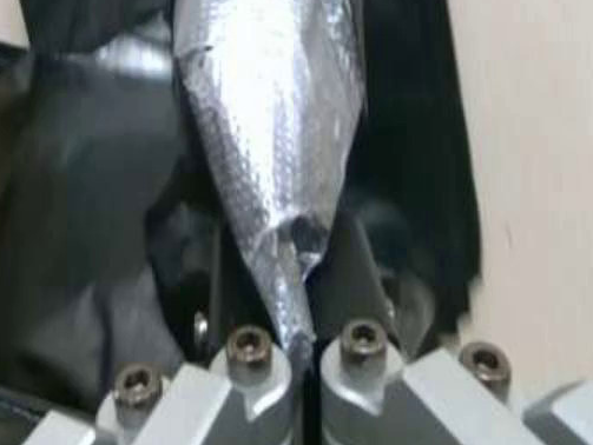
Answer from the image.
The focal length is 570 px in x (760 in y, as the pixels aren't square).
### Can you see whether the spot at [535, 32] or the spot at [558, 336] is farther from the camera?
The spot at [558, 336] is deeper.

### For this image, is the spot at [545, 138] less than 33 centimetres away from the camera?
no

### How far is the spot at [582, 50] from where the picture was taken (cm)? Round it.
The spot at [582, 50] sits about 44 centimetres away.

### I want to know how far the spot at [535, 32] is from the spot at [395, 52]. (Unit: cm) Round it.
11 centimetres

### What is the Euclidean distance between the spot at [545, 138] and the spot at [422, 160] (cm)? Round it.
About 11 centimetres, straight-line.

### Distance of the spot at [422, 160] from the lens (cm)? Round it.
I'd estimate 44 centimetres.

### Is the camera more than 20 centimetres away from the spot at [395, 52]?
yes

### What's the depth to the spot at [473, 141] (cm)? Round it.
It's 47 centimetres away.

